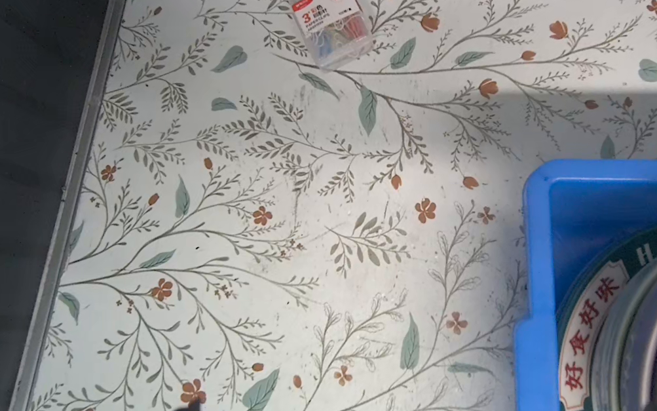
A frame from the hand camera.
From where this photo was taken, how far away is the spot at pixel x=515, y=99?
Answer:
around 0.322 m
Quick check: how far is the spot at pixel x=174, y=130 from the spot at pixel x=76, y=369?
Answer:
around 0.182 m
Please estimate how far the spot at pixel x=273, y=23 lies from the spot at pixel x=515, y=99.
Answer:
around 0.217 m
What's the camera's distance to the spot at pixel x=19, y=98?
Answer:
around 0.424 m
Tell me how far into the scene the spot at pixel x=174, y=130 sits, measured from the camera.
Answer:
around 0.398 m
